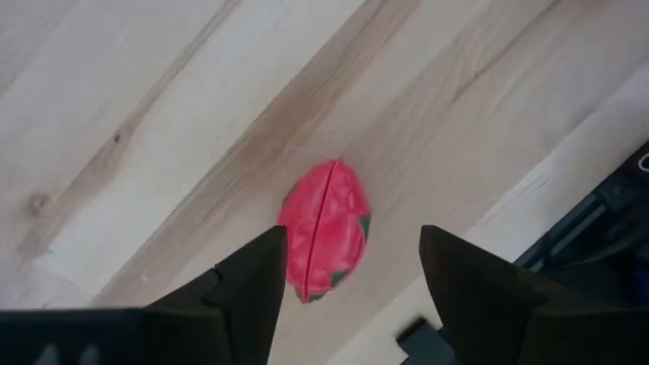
Q: Is the red fruit at <322, 217> further left than the gripper is?
A: Yes.
